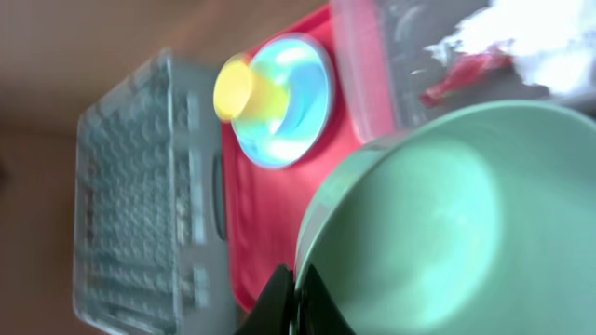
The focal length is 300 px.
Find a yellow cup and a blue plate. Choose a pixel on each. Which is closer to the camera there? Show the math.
Yellow cup: at (251, 100), depth ≈ 37.9 cm
Blue plate: at (291, 60), depth ≈ 43.2 cm
Compare the depths: 37.9 < 43.2
Closer to the camera: yellow cup
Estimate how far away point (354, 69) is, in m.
0.271
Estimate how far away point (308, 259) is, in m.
0.080
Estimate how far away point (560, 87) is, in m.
0.239
